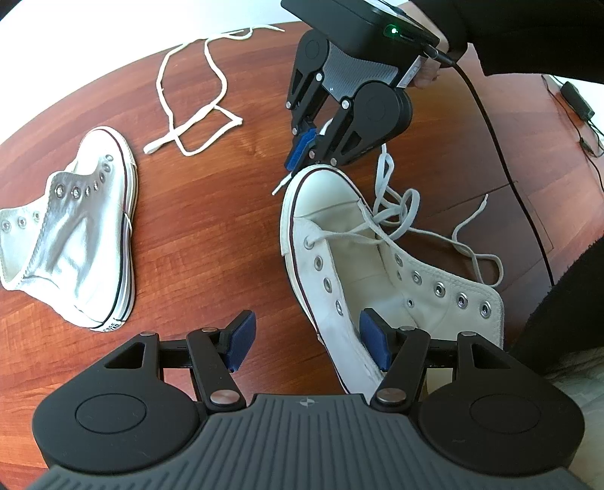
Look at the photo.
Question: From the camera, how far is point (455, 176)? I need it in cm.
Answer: Estimated at 33.8 centimetres.

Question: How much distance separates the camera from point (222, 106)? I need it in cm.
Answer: The camera is 33.6 centimetres from point (222, 106).

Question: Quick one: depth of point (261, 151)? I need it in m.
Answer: Around 0.314 metres.

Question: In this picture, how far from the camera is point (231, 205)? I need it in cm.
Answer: Around 28.6 centimetres.

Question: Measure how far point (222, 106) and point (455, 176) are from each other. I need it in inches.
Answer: My estimate is 12.8 inches.

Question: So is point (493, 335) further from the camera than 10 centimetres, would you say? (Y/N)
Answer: Y

